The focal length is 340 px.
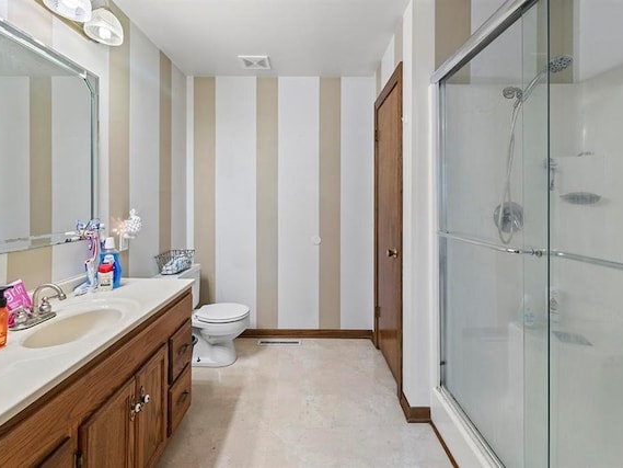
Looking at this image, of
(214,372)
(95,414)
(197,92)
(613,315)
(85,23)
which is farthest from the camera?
(197,92)

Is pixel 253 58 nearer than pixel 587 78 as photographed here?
No

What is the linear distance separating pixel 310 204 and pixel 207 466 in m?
2.13

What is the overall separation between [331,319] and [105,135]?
2289 mm

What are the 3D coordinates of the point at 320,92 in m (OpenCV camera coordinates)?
(0.08, -1.28, 3.12)

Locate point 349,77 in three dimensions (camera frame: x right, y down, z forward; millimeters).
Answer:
(344, -1418, 3124)

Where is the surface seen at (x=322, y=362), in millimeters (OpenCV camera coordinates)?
(84, 1004, 2701)

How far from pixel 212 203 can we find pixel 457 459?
2.58 metres

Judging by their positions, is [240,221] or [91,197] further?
[240,221]

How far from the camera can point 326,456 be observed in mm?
1670

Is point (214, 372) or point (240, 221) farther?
point (240, 221)

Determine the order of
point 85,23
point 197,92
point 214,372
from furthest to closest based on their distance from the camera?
point 197,92
point 214,372
point 85,23

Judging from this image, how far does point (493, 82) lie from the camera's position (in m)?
1.57

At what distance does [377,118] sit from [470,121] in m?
1.30

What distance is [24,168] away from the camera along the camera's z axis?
4.59 ft

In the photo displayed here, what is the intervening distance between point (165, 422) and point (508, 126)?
1.97 metres

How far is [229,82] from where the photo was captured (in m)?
3.11

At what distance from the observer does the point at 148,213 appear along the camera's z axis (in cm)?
244

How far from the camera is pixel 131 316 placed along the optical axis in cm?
127

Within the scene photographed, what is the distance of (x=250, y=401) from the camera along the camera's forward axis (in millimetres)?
2126

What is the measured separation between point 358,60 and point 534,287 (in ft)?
7.25

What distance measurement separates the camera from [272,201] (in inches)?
124

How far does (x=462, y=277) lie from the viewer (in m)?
1.76
